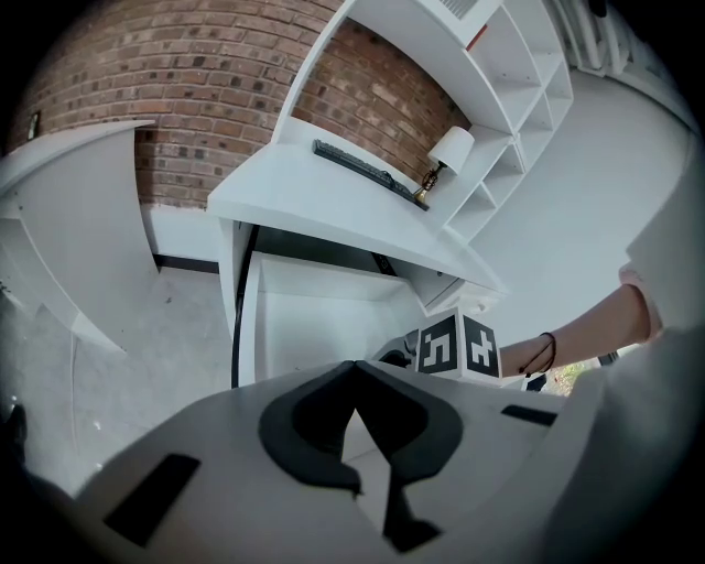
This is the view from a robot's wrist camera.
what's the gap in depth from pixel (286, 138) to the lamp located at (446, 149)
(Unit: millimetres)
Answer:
81 millimeters.
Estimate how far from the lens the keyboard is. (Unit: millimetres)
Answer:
474 millimeters.
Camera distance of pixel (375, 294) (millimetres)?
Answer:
387 millimeters.
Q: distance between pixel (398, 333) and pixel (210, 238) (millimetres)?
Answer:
929 millimeters.
